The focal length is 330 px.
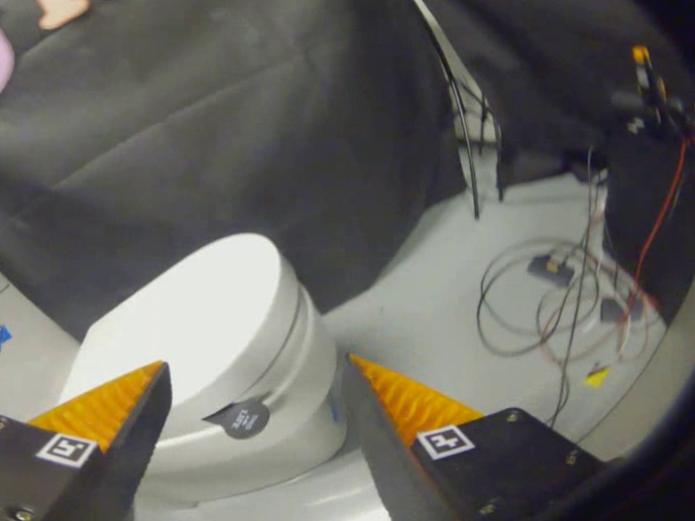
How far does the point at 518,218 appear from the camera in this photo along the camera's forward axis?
1.12 meters

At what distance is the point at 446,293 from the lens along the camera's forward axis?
89.7 cm

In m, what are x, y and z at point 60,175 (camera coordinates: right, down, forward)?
(-0.642, -0.222, 0.519)

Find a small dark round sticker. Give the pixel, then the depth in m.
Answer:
[246,416], 0.247 m

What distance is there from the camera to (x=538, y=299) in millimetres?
767

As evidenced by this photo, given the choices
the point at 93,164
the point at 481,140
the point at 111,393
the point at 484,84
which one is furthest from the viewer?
the point at 481,140

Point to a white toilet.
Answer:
(288, 429)

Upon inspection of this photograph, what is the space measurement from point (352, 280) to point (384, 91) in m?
0.62

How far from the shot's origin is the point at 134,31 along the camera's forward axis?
17.31 inches

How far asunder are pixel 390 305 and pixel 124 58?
3.216ft

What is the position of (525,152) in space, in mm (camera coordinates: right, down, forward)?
(688, -422, 1038)

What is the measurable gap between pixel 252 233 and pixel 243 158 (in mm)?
214

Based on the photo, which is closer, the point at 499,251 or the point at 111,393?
the point at 111,393

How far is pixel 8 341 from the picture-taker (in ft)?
1.01

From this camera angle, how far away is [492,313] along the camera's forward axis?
780 mm

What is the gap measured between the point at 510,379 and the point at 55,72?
1.27m

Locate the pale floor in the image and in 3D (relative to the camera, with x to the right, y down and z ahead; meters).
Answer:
(440, 308), at (0.252, 0.146, 0.853)

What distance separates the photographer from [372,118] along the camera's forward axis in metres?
0.77

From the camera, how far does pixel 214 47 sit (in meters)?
0.54

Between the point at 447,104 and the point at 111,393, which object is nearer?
the point at 111,393
